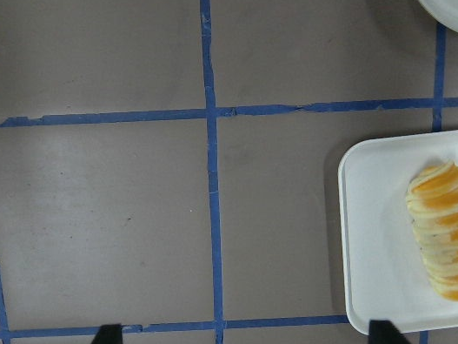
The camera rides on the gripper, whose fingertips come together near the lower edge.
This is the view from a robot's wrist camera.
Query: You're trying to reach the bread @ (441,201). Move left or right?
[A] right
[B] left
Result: A
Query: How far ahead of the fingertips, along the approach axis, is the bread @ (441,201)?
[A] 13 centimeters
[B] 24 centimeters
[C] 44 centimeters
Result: B
